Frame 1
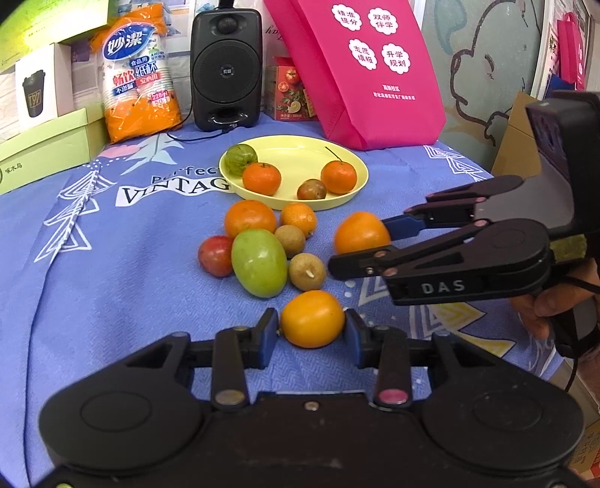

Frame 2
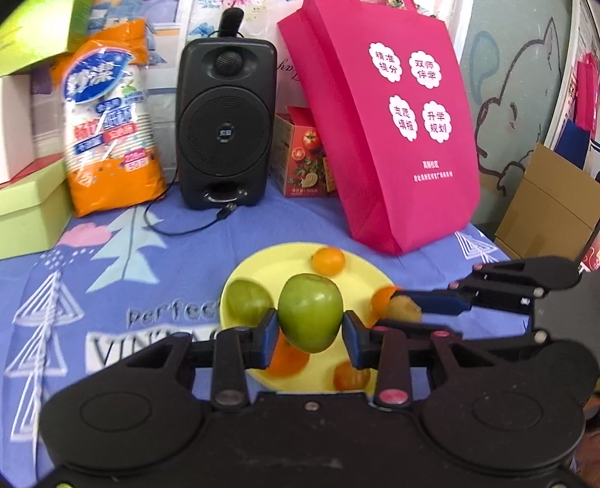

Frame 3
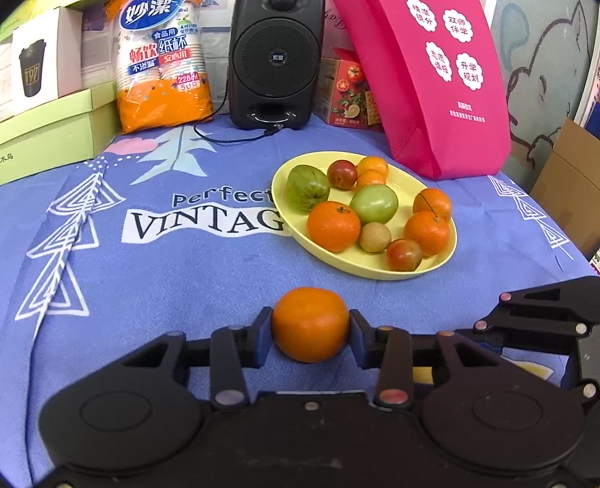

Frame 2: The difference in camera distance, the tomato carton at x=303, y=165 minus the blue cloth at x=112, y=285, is 6 inches.
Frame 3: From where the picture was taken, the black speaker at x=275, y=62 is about 12 inches away.
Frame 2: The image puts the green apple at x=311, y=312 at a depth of 5 inches.
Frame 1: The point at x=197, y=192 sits 11 inches from the camera.
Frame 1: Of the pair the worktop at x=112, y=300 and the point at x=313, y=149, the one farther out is the point at x=313, y=149.
